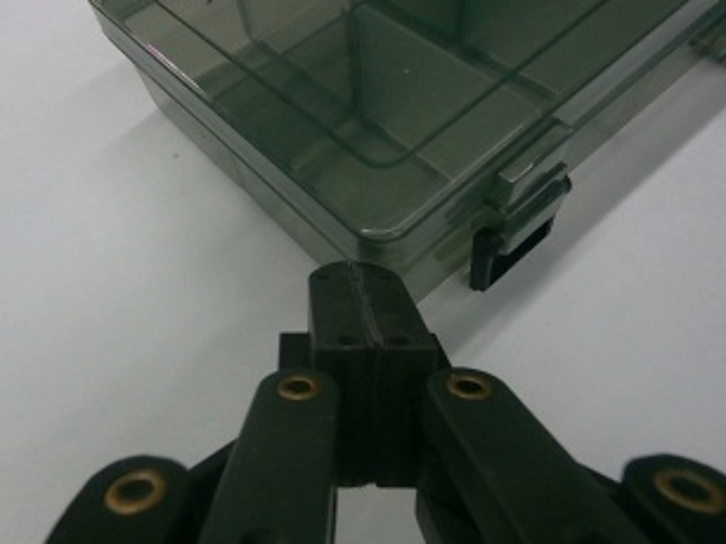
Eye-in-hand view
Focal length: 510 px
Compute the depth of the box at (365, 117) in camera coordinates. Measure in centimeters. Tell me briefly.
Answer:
The depth of the box at (365, 117) is 12.0 cm.
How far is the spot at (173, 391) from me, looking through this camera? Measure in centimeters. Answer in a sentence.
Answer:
Relative to the camera, the spot at (173, 391) sits at a depth of 13.2 cm.
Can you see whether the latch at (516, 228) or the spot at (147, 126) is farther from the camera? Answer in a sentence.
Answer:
Of the latch at (516, 228) and the spot at (147, 126), the more remote from the camera is the spot at (147, 126).
